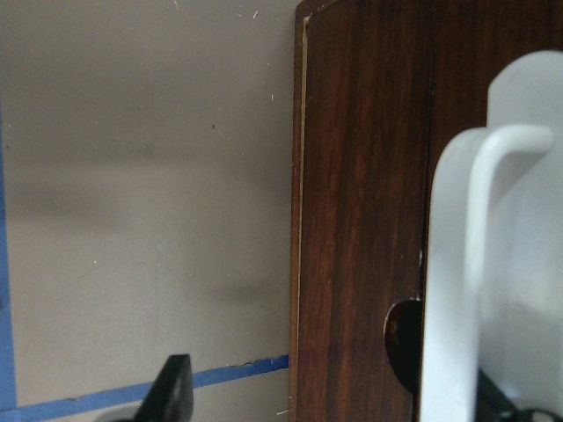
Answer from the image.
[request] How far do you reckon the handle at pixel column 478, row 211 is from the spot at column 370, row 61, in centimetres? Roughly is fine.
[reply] 11 centimetres
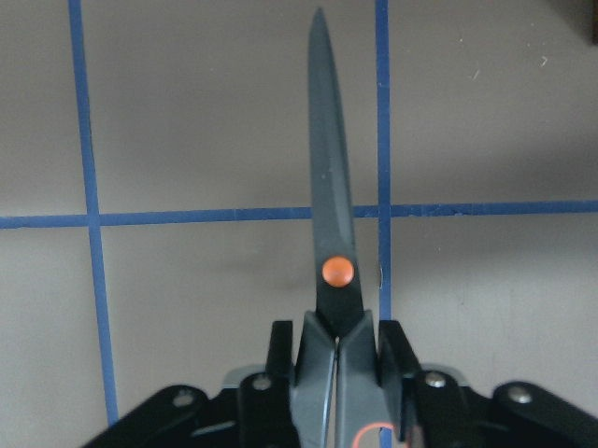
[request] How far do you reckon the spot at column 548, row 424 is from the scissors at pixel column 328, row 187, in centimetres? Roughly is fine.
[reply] 9 centimetres
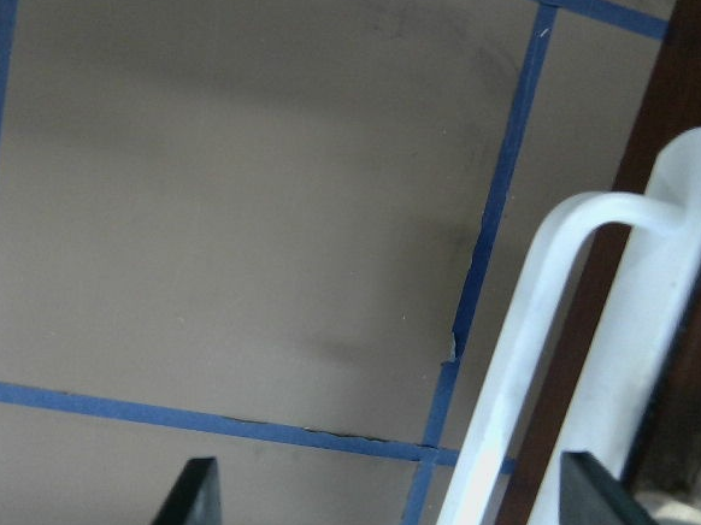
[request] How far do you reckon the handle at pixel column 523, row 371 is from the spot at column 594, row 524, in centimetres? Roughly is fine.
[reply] 4 centimetres
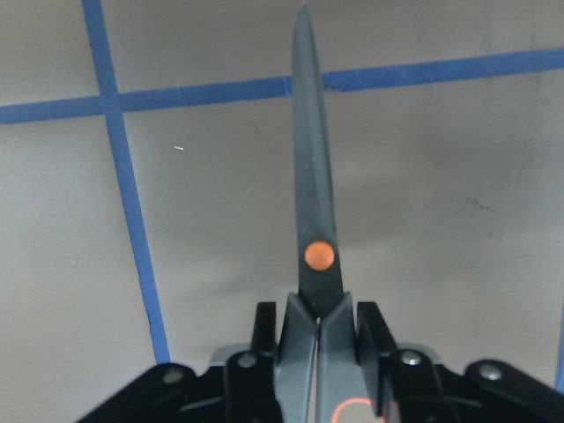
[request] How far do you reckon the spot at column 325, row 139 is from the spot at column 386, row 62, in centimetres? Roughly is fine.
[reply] 9 centimetres
